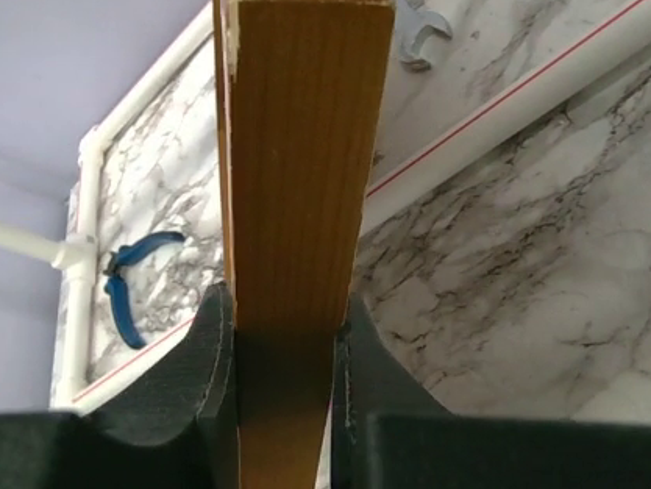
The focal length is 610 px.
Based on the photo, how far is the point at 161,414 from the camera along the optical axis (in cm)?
7.8

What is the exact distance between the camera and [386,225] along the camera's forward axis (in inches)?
16.80

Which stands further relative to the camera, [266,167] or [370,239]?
[370,239]

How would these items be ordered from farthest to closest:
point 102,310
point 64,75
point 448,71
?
point 64,75 → point 102,310 → point 448,71

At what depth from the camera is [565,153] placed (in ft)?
1.12

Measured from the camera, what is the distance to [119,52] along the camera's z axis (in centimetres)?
76.4

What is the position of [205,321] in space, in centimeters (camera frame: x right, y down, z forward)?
(-2.3, 1.5, 11.7)

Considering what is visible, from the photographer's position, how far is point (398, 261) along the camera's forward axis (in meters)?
0.41

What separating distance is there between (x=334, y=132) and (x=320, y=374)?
3.6cm

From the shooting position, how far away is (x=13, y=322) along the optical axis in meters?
0.82

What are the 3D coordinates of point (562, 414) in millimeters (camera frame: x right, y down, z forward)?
(117, 84, 304)

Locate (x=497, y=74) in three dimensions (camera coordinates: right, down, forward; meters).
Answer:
(0.112, -0.111, 0.394)

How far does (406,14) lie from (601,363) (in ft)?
0.98

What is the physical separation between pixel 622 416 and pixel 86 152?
29.59 inches

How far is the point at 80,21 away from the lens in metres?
0.72

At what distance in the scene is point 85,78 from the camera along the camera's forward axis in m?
0.79

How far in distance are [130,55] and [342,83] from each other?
0.77 m

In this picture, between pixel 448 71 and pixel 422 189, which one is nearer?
pixel 422 189

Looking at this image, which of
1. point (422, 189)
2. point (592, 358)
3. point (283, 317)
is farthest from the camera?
point (422, 189)

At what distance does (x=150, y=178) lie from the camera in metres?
0.72

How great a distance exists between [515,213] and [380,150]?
132mm

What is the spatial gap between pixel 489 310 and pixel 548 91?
12.7 centimetres

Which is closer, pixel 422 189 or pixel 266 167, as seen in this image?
pixel 266 167
